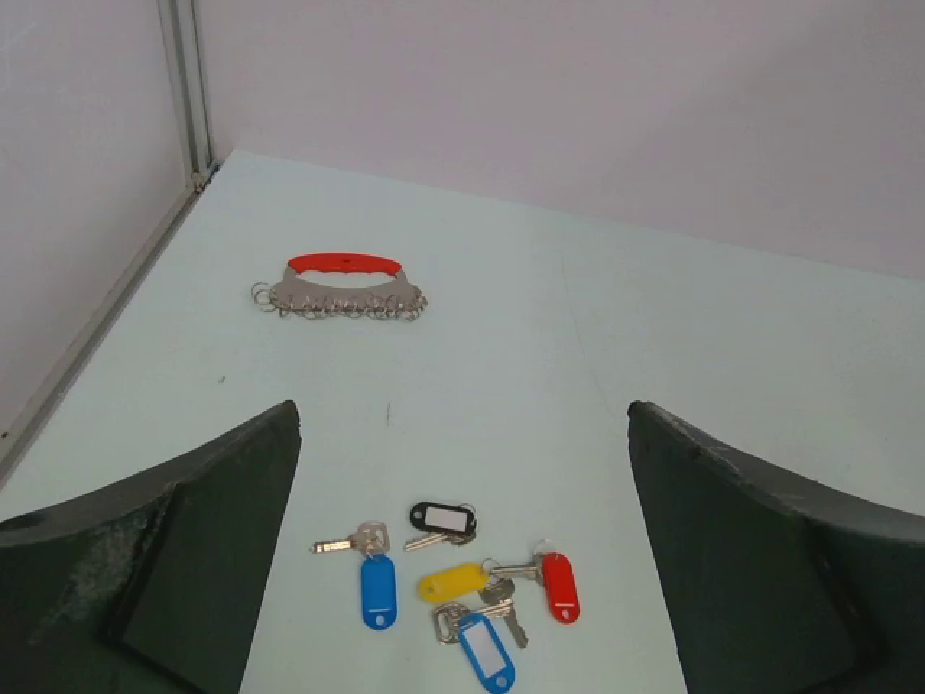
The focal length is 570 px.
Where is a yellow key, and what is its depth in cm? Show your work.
Location: (464, 579)
Edges: (419, 594), (485, 572)
Apparent size = sqrt((485 - 419)**2 + (594 - 572)**2) = 70 px
Actual size ~ 4.7 cm
Depth = focal length * actual size / apparent size = 570 * 4.7 / 70 = 38.3 cm
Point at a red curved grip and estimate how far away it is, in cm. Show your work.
Location: (320, 260)
Edges: (288, 262), (401, 265)
Apparent size = sqrt((401 - 288)**2 + (265 - 262)**2) = 113 px
Actual size ~ 11.6 cm
Depth = focal length * actual size / apparent size = 570 * 11.6 / 113 = 58.5 cm
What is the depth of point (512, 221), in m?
0.717
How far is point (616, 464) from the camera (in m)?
0.483
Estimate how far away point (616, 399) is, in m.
0.537
